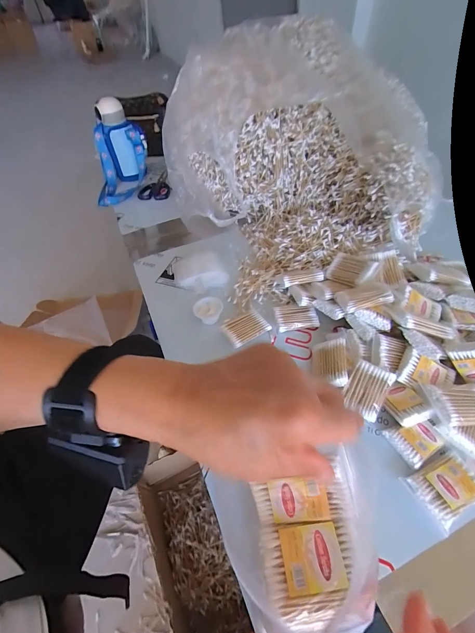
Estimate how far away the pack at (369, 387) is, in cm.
43.9
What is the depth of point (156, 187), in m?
0.929
